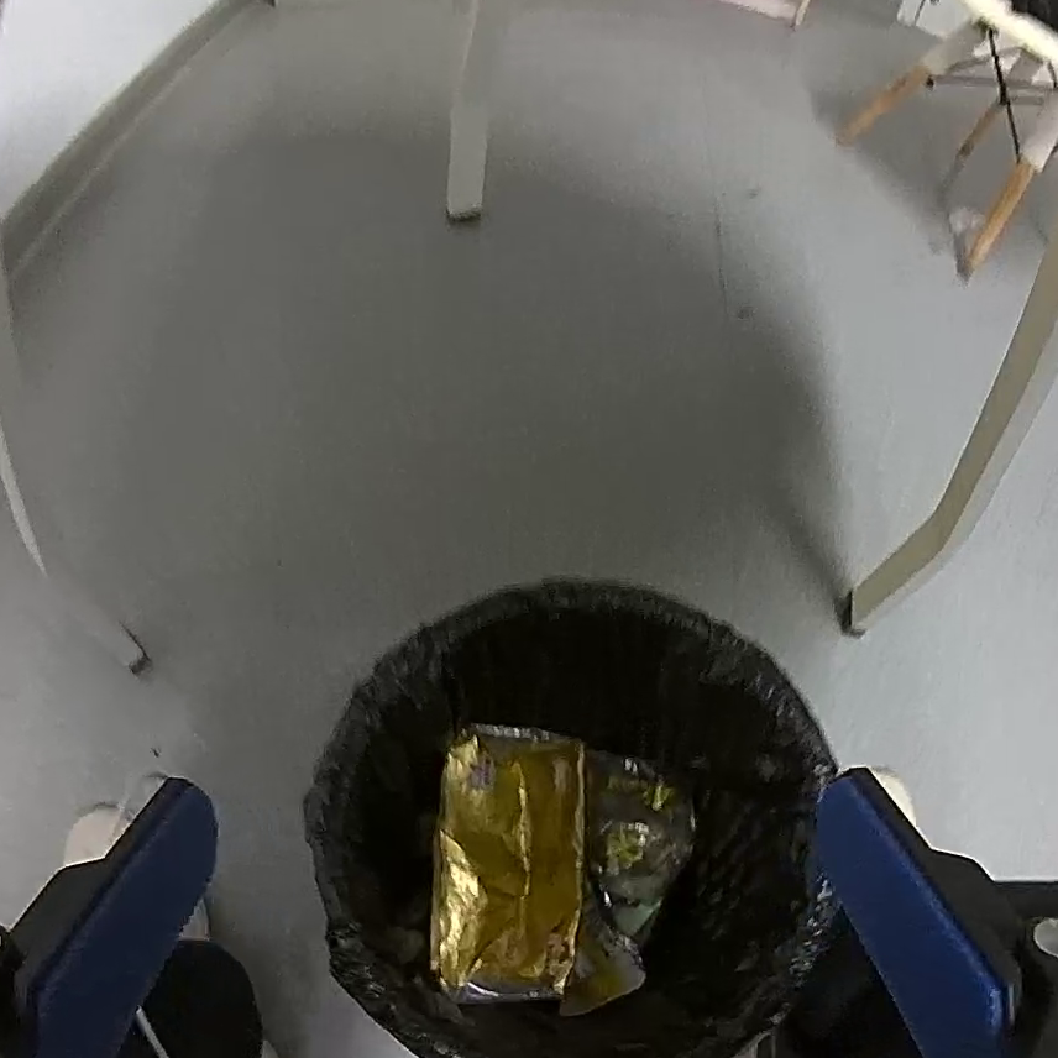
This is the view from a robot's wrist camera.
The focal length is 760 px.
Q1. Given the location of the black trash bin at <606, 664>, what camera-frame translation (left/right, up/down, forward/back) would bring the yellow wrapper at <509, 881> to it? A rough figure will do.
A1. right: 54 mm, up: 128 mm and forward: 9 mm

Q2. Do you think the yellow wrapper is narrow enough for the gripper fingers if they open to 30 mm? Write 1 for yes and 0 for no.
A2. 0

